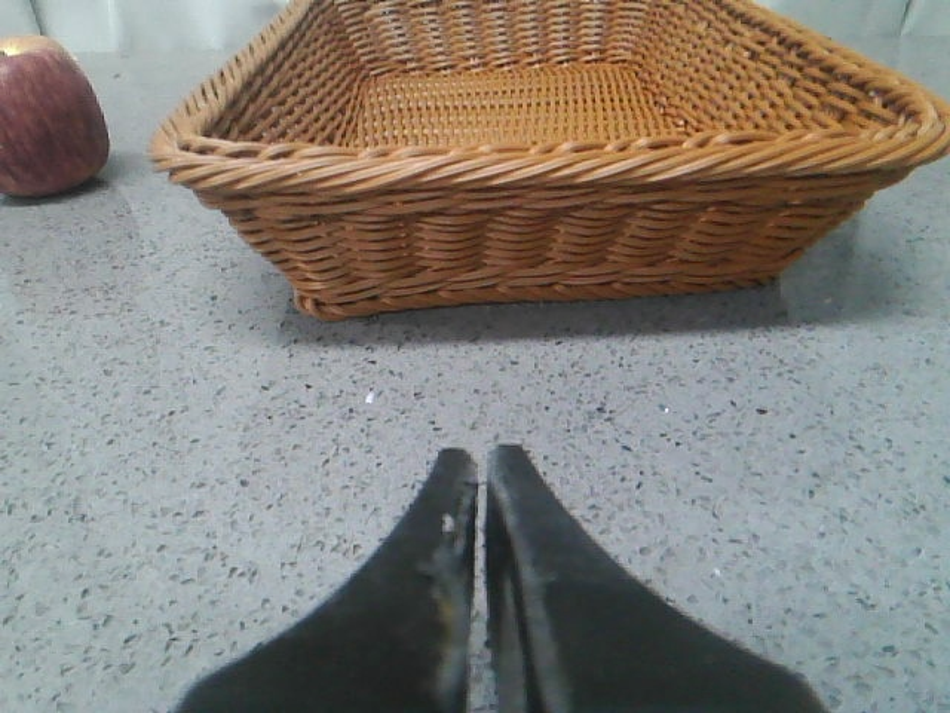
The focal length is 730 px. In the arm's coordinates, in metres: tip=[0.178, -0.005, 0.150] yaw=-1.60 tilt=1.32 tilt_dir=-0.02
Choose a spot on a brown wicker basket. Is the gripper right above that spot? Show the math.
Brown wicker basket: at (410, 152)
Going straight down, the gripper lands at: (471, 692)
Error right in the image: about -0.017 m
Error up in the image: about 0.113 m
Image right, in the arm's axes = (cos(yaw), sin(yaw)) = (cos(-1.60), sin(-1.60)) = (-0.029, -1.000)
Image up, in the arm's axes = (-sin(yaw), cos(yaw)) = (1.000, -0.029)
Move = error right * image right + error up * image up = -0.017 * (-0.029, -1.000) + 0.113 * (1.000, -0.029) = (0.113, 0.014) m
Goal = tip + move = (0.178, -0.005) + (0.113, 0.014) = (0.291, 0.009) m
Length of the move = sqrt(0.113^2 + 0.014^2) = 0.114 m
Lined up (within 0.02 m)? 0.114 >= 0.02, so no
